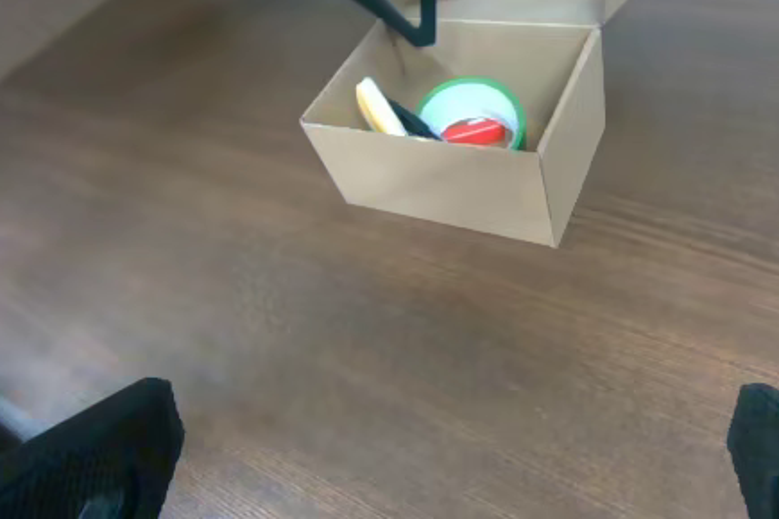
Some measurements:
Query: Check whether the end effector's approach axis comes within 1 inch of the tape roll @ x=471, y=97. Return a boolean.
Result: False
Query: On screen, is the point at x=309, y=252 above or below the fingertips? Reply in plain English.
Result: The point at x=309, y=252 appears above the fingertips in the picture.
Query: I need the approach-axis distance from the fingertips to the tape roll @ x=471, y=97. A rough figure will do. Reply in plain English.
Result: The remaining forward travel before the fingers are even with the tape roll @ x=471, y=97 is 15 inches.
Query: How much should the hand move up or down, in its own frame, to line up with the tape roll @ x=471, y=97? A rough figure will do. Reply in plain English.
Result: The gripper's vertical error to the tape roll @ x=471, y=97, expressed in its own frame, is 2 inches down.
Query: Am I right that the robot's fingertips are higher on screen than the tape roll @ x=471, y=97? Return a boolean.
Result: False.
